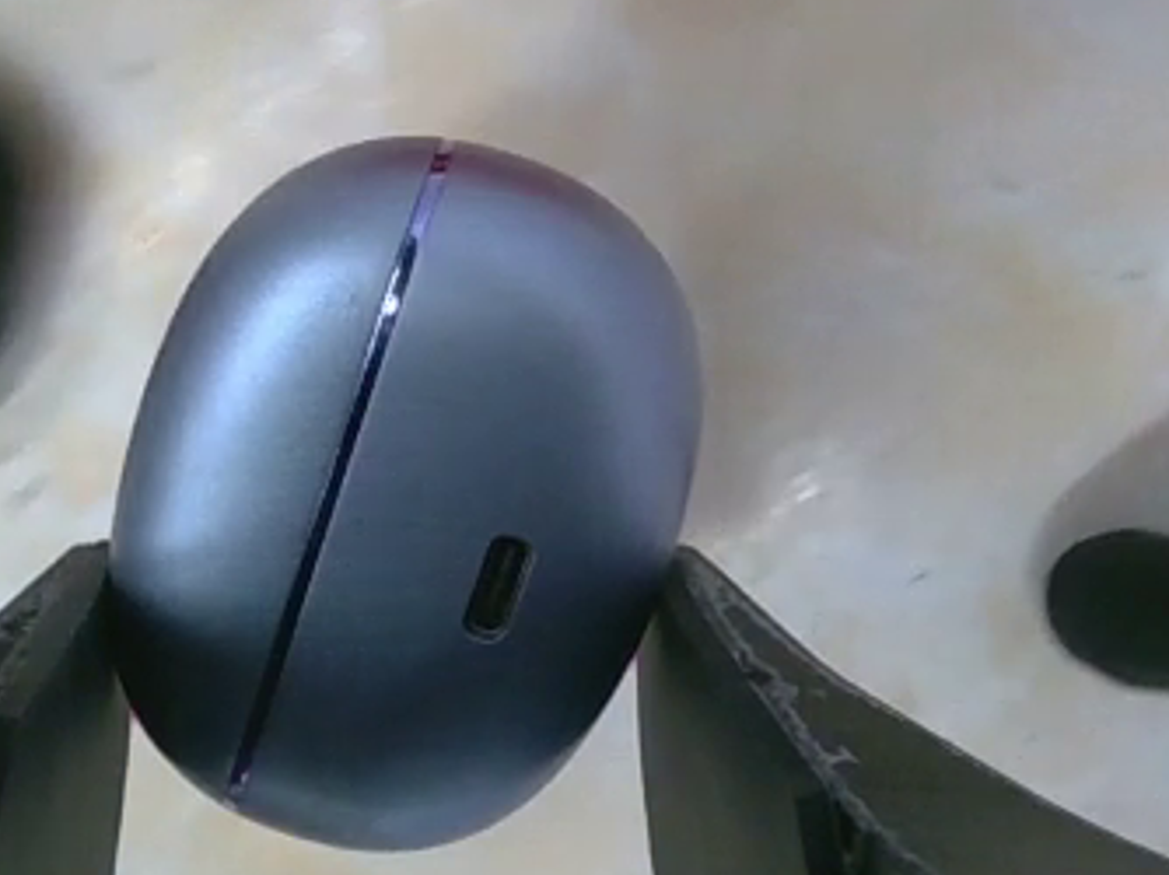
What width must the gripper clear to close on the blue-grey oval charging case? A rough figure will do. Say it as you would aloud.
forty-five millimetres
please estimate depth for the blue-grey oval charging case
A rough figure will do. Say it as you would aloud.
one hundred twenty millimetres
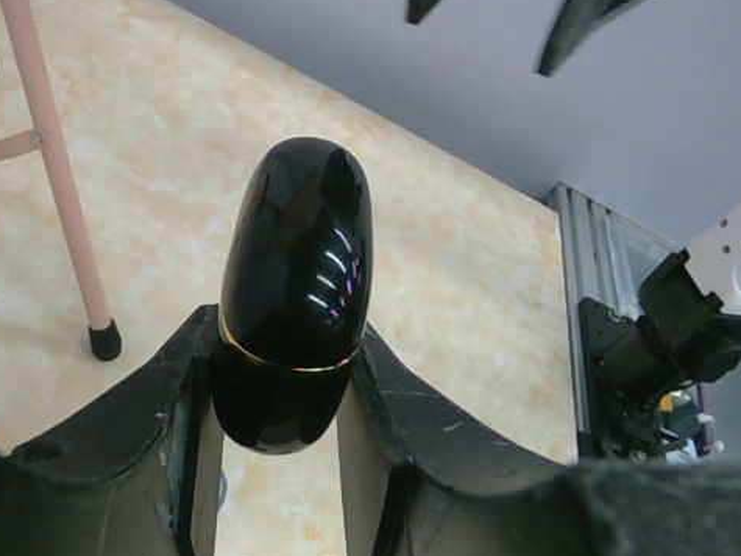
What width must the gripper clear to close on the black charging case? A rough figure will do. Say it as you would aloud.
twenty-four millimetres
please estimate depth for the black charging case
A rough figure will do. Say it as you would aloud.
one hundred three millimetres
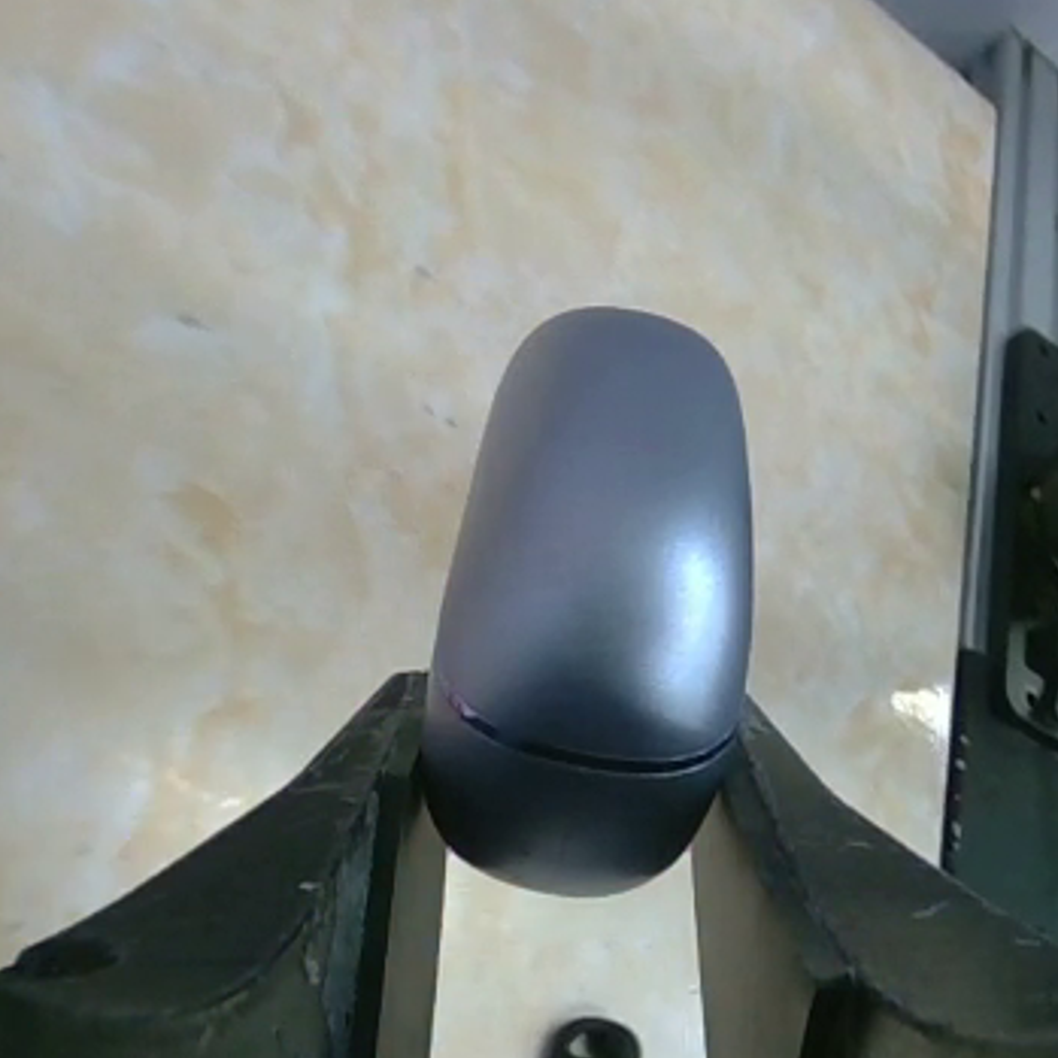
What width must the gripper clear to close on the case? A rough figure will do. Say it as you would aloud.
twenty-six millimetres
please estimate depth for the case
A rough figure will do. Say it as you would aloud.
one hundred five millimetres
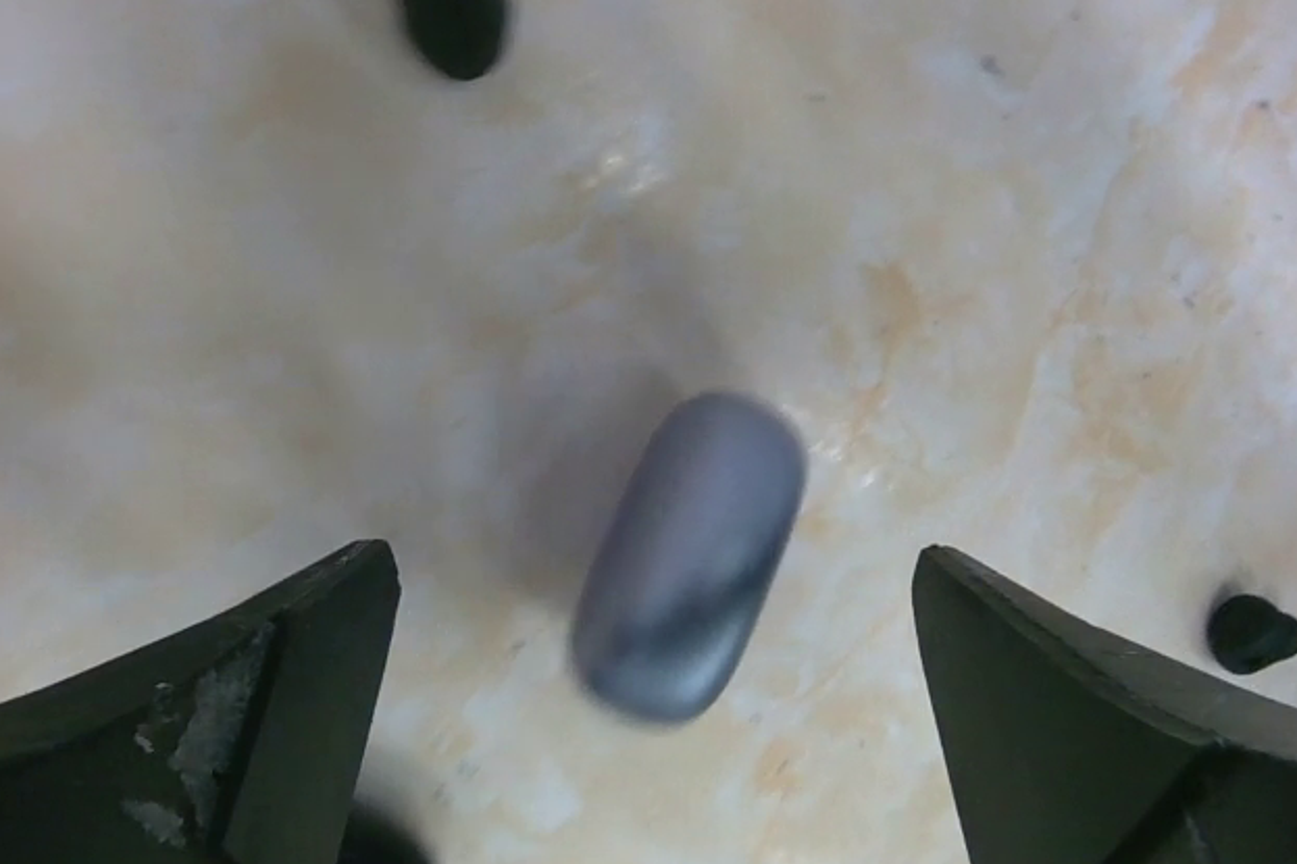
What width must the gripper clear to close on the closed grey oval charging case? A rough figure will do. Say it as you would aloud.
thirty-one millimetres
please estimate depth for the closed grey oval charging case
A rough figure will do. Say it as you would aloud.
one hundred fifty-six millimetres
